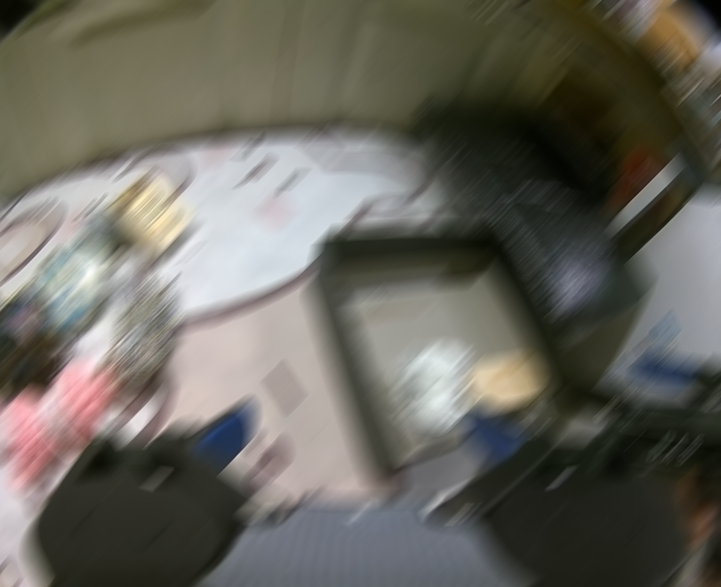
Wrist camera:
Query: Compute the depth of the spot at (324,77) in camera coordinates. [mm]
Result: 339 millimeters
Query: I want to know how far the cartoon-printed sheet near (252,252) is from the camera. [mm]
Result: 309 millimeters
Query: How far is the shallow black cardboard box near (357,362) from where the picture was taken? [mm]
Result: 218 millimeters
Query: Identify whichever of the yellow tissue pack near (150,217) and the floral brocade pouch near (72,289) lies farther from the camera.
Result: the yellow tissue pack
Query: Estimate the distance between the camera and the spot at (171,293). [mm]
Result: 270 millimeters
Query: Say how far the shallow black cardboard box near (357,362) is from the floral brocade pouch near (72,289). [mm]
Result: 256 millimeters
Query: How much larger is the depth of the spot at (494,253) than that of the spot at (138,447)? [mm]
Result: 251 millimeters
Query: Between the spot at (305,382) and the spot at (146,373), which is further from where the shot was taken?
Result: the spot at (305,382)
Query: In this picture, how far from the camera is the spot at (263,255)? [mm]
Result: 310 millimeters
